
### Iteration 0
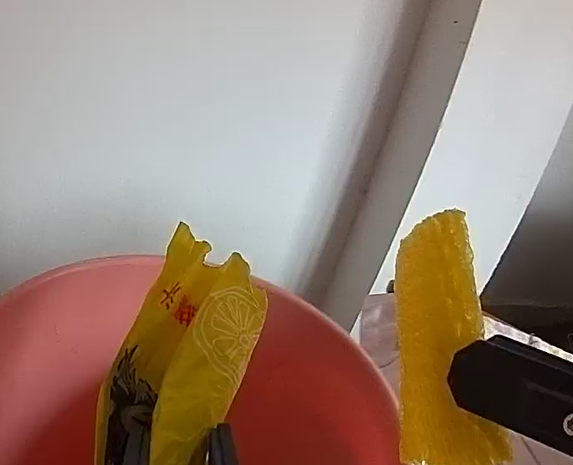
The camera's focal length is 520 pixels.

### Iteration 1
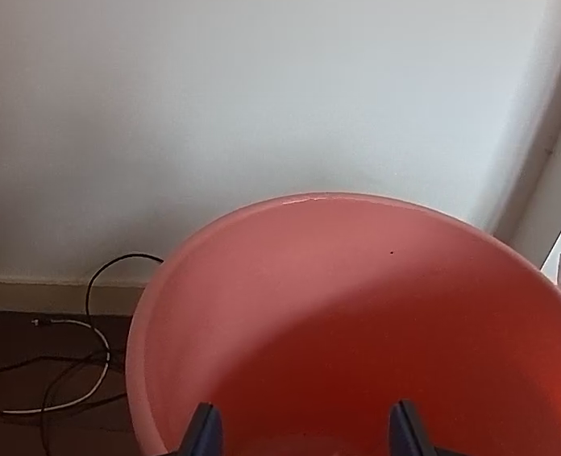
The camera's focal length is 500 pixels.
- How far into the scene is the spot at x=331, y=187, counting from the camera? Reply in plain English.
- The spot at x=331, y=187 sits 743 millimeters from the camera.
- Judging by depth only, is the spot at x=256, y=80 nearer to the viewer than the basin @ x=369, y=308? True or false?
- False
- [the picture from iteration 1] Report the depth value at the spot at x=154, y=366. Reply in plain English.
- The spot at x=154, y=366 appears at a camera distance of 187 millimeters.
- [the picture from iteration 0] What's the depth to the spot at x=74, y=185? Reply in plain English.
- The distance from the camera to the spot at x=74, y=185 comes out to 651 millimeters.
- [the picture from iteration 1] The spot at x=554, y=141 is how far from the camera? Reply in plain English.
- The spot at x=554, y=141 appears at a camera distance of 704 millimeters.
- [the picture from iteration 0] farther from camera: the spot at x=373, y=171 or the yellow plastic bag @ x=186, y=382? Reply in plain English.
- Of the spot at x=373, y=171 and the yellow plastic bag @ x=186, y=382, the more distant from the viewpoint is the spot at x=373, y=171.
